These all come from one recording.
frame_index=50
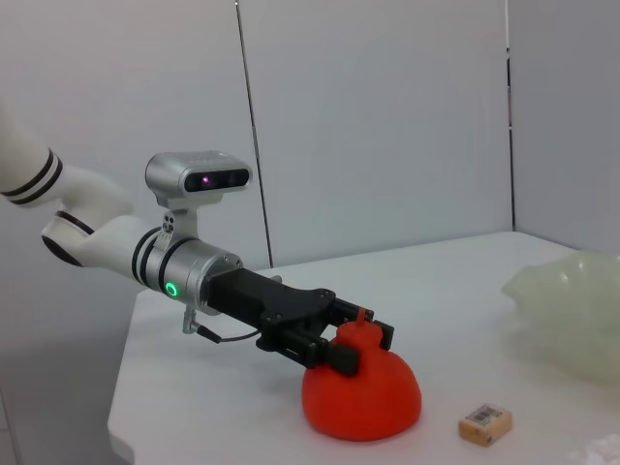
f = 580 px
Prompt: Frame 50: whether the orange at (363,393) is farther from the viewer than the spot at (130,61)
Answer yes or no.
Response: No

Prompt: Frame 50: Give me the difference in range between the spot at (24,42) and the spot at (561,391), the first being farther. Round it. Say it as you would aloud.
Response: Thirteen inches

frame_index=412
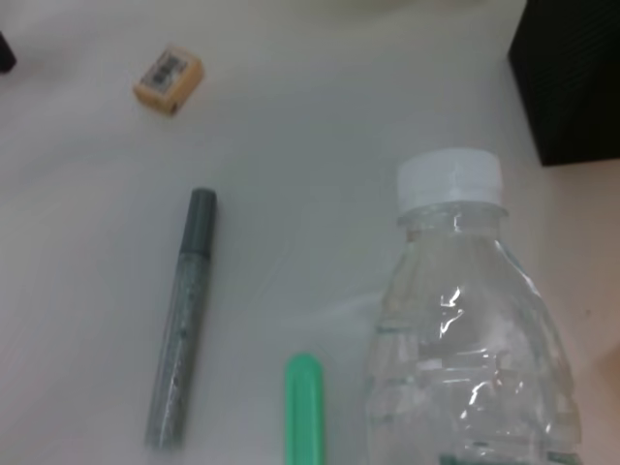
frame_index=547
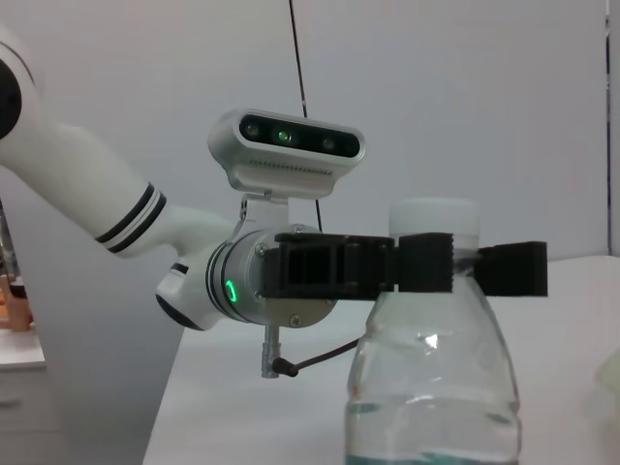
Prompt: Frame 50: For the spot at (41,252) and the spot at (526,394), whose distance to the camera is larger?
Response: The spot at (41,252)

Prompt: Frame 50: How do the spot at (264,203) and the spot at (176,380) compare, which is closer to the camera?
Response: The spot at (176,380)

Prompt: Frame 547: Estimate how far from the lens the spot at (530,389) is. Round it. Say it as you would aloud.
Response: Twenty inches

